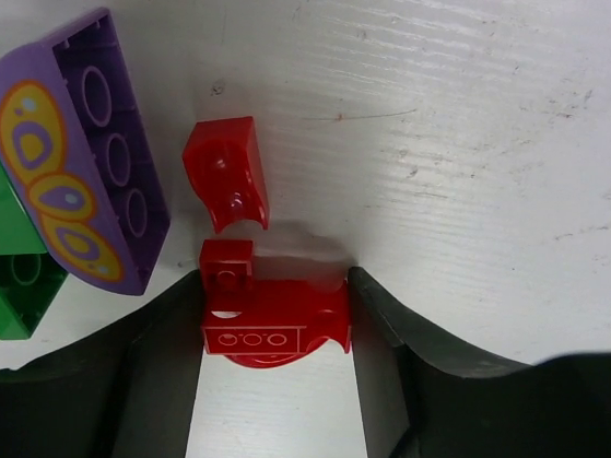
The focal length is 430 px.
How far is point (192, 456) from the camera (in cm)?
23.4
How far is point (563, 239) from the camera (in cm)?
14.0
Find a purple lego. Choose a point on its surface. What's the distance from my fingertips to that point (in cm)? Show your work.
Where the fingertips would meet: at (278, 277), depth: about 14.9 cm
Purple lego: at (62, 120), depth: about 8.3 cm
Ahead = object depth - fingertip depth = 8.3 - 14.9 = -6.6 cm
Right of the fingertips: about -4.0 cm
Down from the fingertips: about -3.9 cm
Total distance = sqrt(ahead^2 + right^2 + down^2) = sqrt((-6.6)^2 + (-4.0)^2 + (-3.9)^2) = 8.6 cm
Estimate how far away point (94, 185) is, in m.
0.091
